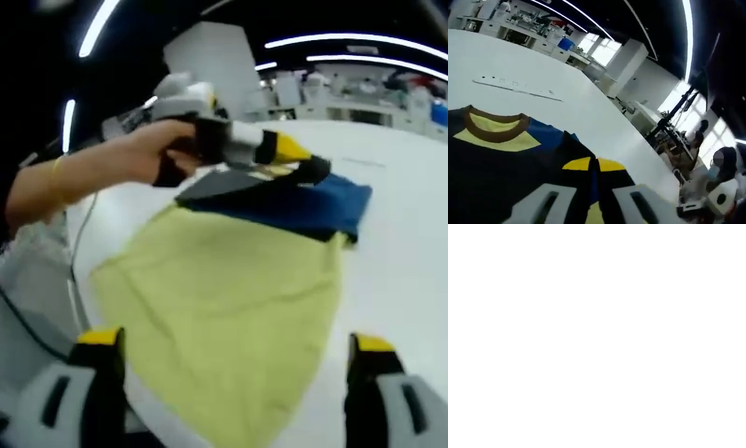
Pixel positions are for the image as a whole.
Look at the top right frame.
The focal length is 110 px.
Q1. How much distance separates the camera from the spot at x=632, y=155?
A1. 15 inches

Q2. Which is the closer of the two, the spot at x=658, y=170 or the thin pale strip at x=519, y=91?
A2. the thin pale strip at x=519, y=91

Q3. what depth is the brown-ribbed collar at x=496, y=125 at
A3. 5 inches

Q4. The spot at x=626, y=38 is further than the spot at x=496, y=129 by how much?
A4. 168 inches

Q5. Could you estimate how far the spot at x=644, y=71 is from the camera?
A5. 182 inches

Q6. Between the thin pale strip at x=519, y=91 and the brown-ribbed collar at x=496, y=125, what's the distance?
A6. 6 inches

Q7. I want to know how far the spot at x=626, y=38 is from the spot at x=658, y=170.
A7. 218 inches

